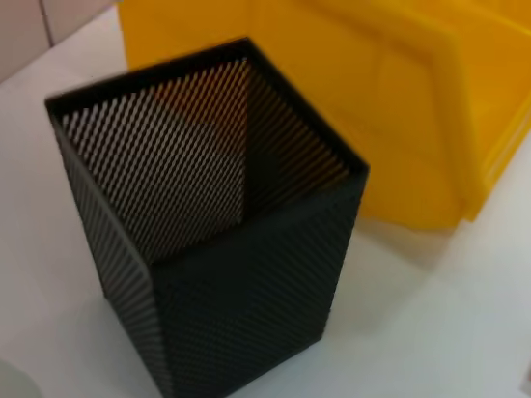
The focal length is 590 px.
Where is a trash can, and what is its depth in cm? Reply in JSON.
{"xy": [217, 192], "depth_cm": 25.4}
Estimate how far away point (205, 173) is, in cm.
24.1
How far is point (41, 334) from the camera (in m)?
0.25
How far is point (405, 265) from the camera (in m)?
0.29
